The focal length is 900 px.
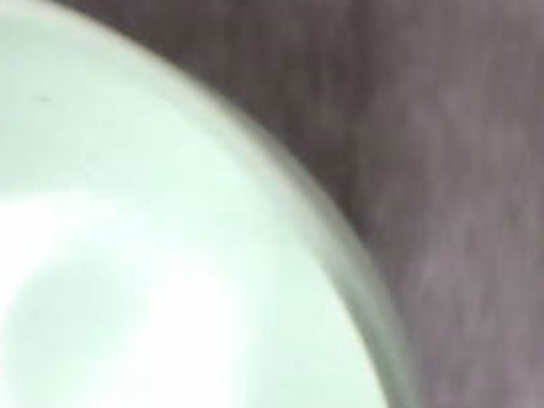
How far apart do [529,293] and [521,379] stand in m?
0.015

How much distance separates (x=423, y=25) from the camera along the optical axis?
0.149 m

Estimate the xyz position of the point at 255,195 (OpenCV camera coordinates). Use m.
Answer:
(-0.002, -0.001, 0.139)

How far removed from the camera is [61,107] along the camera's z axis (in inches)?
5.54

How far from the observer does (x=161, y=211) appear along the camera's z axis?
150 mm

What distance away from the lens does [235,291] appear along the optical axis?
0.492 feet

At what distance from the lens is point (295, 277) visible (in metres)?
0.141

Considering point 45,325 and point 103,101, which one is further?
point 45,325

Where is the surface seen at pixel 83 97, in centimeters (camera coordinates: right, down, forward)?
(-2.7, -1.5, 13.8)

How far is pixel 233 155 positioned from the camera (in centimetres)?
13.2

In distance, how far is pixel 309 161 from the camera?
0.159 meters

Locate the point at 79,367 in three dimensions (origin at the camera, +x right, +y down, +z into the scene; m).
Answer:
(-0.033, 0.028, 0.163)

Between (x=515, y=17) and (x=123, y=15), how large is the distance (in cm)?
6.9

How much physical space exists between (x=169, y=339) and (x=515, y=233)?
0.202ft

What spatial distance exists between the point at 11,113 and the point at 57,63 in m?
0.015

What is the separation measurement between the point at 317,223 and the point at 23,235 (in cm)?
6.0

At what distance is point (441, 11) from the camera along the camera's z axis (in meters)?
0.148

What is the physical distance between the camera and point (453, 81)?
0.488 ft

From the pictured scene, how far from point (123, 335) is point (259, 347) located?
0.083ft
